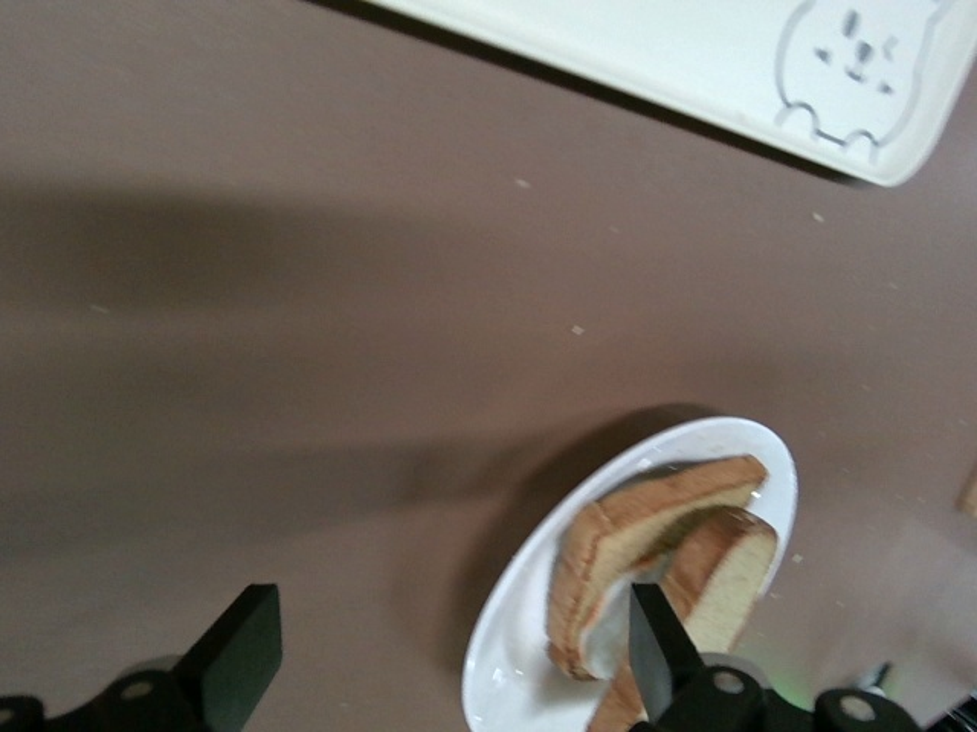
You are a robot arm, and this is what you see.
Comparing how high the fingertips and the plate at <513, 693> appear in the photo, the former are higher.
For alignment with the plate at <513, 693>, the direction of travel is right.
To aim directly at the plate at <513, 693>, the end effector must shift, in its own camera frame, down.
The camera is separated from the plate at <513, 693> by 12.4 inches.
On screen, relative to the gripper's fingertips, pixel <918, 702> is lower.
